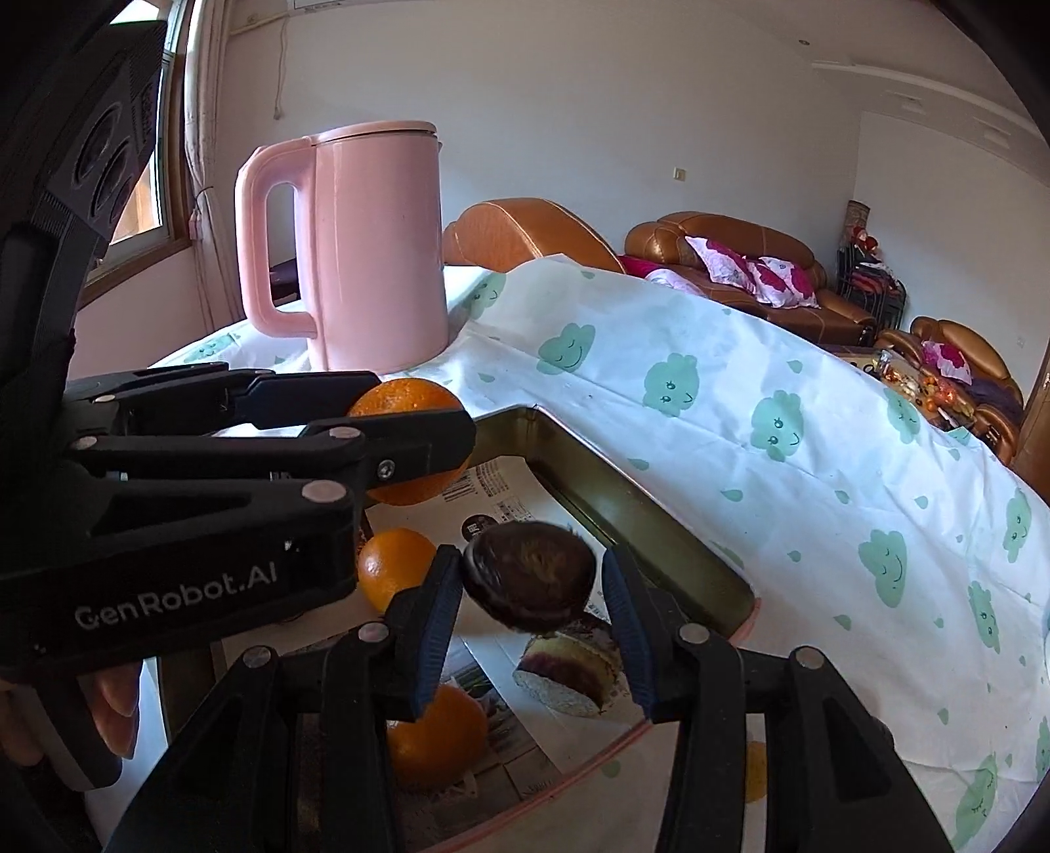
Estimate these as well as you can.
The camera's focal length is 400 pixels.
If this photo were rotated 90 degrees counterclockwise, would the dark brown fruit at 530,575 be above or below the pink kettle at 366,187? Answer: Above.
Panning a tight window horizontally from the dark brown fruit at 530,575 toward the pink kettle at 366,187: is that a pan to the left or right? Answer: Left.
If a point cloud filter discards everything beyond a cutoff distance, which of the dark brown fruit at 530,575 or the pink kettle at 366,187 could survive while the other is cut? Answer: The dark brown fruit.
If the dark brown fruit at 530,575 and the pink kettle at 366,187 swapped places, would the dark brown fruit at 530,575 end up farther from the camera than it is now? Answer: Yes.
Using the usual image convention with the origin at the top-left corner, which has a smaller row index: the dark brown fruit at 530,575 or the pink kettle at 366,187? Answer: The pink kettle.
